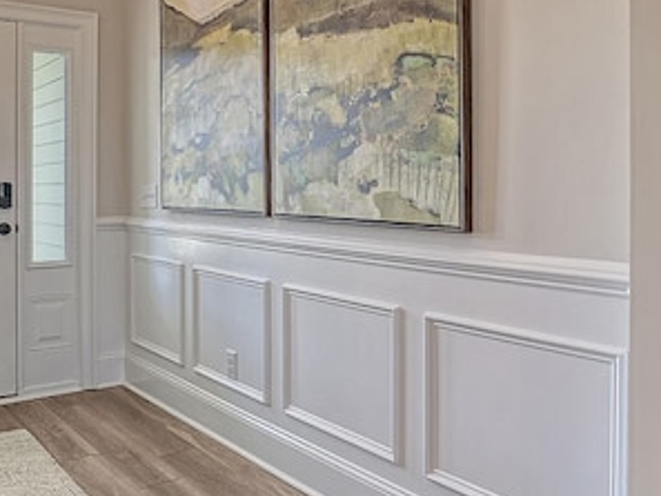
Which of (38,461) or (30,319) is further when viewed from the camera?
(30,319)

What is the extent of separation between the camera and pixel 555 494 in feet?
6.81

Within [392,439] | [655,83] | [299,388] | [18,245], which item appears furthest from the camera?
[18,245]

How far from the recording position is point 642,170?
1.59 meters

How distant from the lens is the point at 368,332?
8.83 ft

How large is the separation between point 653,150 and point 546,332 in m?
0.66

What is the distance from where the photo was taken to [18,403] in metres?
4.26

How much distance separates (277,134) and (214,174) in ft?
1.83

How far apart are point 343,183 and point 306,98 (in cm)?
40

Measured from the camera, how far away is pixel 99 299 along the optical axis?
454 centimetres

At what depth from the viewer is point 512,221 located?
2138 millimetres

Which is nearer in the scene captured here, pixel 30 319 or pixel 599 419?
pixel 599 419

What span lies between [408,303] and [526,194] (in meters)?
0.61

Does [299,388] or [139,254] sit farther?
[139,254]

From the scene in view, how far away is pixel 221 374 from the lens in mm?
3590

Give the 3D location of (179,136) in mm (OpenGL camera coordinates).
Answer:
(-754, 560, -3835)

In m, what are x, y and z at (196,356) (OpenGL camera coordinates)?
(-0.65, -0.53, -3.81)

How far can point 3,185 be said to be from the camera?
4.20 meters

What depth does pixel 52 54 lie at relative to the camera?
4.32 metres

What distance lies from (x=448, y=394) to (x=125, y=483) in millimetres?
1470

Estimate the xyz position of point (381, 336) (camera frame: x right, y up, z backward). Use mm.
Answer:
(175, -300, -2633)

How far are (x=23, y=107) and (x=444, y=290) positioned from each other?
9.50 ft

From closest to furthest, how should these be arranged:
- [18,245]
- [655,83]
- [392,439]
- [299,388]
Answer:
1. [655,83]
2. [392,439]
3. [299,388]
4. [18,245]
